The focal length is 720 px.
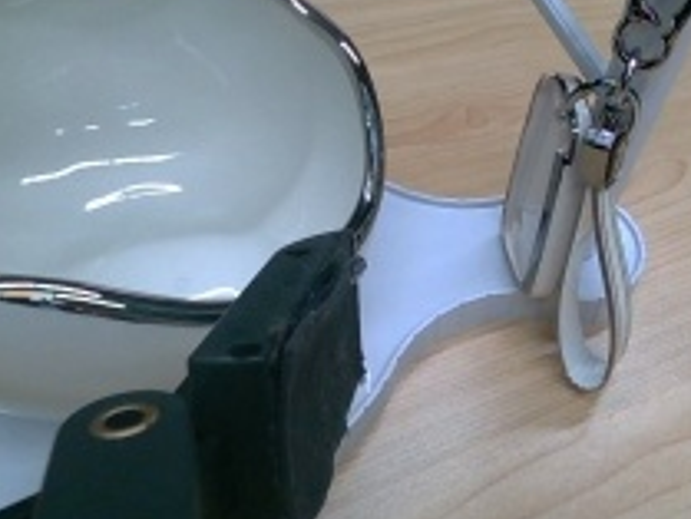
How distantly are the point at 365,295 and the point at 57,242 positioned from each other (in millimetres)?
94

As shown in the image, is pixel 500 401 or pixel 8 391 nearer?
pixel 8 391

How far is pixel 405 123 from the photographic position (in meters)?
0.317

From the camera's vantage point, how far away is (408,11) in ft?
1.224

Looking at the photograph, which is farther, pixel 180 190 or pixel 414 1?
pixel 414 1

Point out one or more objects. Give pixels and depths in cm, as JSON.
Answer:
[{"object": "hanging key fob", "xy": [547, 186], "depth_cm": 21.9}, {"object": "bowl", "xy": [64, 147], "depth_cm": 23.1}]

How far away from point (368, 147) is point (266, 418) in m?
0.134

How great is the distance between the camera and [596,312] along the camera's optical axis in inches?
9.66

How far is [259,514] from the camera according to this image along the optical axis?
0.076 metres

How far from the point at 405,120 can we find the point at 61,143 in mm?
143

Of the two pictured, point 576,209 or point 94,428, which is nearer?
point 94,428

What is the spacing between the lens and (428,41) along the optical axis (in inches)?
14.08

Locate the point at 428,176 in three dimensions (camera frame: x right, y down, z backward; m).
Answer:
(0.035, -0.034, -0.297)

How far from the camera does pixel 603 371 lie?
23.5cm

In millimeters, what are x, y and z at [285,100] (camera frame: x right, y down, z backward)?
(-17, -49, -230)

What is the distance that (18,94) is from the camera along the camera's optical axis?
8.69 inches

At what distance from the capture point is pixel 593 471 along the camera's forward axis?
21.7 centimetres

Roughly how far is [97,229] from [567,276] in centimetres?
14.7
